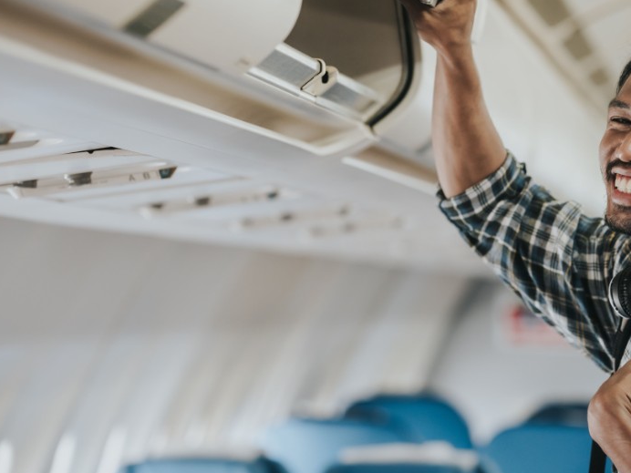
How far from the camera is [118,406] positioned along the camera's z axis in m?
5.56

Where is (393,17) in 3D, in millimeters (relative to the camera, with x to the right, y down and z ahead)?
(182, -512, 2307)

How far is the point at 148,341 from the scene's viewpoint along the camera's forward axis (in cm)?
556

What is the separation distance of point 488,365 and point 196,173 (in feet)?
34.9

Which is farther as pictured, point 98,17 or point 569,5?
point 569,5

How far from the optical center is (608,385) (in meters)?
1.68

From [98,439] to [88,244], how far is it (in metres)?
1.29

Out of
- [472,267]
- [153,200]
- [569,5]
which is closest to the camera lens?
[153,200]

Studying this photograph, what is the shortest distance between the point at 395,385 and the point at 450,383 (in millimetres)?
1385

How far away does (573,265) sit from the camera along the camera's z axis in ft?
7.40

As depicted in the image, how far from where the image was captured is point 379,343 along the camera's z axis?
10.6 meters

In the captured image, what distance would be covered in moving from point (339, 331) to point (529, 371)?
407 cm

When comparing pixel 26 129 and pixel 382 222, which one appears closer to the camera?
pixel 26 129

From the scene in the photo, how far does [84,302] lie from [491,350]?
852cm

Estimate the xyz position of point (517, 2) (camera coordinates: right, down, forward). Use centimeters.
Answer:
(72, -84, 349)

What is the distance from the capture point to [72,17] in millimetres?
1243

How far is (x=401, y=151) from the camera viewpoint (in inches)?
104

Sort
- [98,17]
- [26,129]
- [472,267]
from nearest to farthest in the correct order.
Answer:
[98,17] → [26,129] → [472,267]

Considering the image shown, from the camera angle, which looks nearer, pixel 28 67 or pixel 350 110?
pixel 28 67

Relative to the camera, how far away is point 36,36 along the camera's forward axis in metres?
1.26

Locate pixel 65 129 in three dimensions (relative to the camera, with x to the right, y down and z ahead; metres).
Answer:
(-0.41, -0.18, 1.67)

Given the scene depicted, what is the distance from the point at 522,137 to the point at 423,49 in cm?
121

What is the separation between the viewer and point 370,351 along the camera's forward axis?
1045 cm
